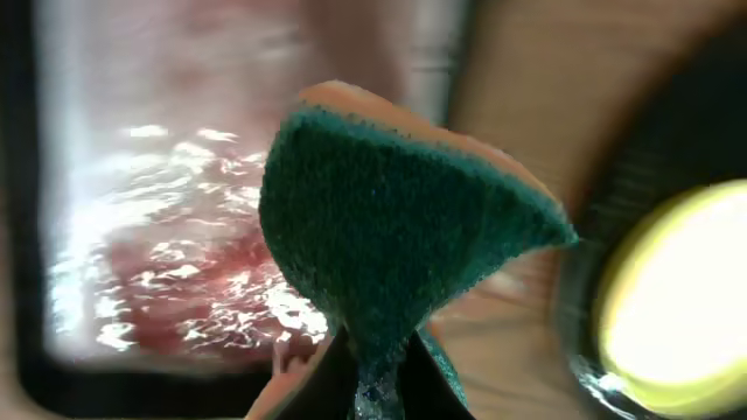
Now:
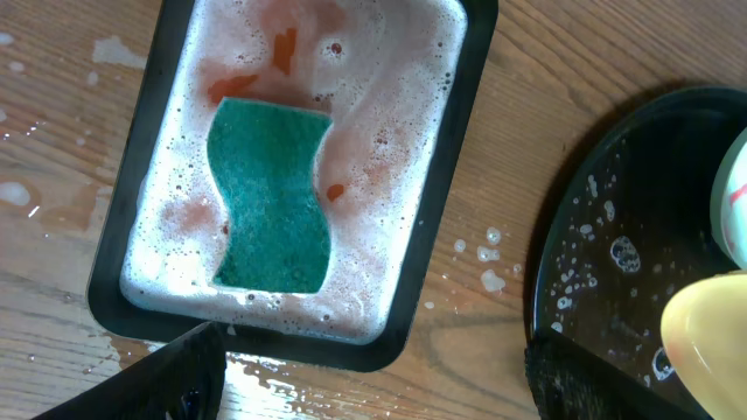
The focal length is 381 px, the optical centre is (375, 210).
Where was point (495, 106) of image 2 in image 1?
[490, 65]
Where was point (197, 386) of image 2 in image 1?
on the gripper
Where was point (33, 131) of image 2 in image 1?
out of view
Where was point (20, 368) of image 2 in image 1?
out of view
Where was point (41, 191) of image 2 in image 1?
out of view
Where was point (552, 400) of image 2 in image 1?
on the gripper
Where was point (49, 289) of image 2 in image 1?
out of view
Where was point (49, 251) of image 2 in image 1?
out of view
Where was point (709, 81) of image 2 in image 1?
out of view
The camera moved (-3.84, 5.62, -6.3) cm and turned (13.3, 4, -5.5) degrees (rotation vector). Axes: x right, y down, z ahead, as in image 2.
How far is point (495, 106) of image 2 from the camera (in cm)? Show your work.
In image 1: (490, 65)
Lens distortion: small
Corrected for the turn = (490, 65) rotated by (-13.3, -4, 5.5) degrees = (464, 171)
Disparity in y = 171 - 106 = 65 px
Pixels from centre = 171 - 210 = -39 px
Depth = (focal length × move down - pixels from centre × move ahead) / disparity = (381 × 5.62 - (-39) × (-6.3)) / 65 = (2141.22 - 245.7) / 65 = 1895.52 / 65 = 29.2 cm
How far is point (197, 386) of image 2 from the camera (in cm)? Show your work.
In image 1: it moves with the camera, so can't triangulate
Depth ≈ 8.2 cm
